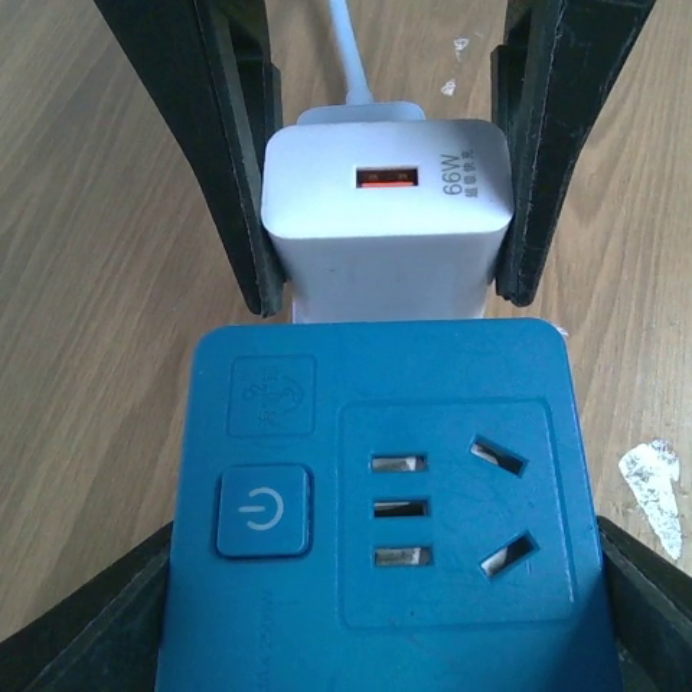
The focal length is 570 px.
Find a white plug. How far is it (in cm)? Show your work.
Position in the image: (387, 212)
Endpoints: (263, 219), (512, 213)
Span in pixels = sqrt((512 - 263)^2 + (219 - 213)^2) = 249 px
True span: about 4.9 cm
Distance from the camera = focal length * true span / span in pixels = 570 * 4.9 / 249 = 11.2 cm
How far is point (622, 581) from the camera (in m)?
0.08
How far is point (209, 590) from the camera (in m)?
0.07
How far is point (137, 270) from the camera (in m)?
0.20
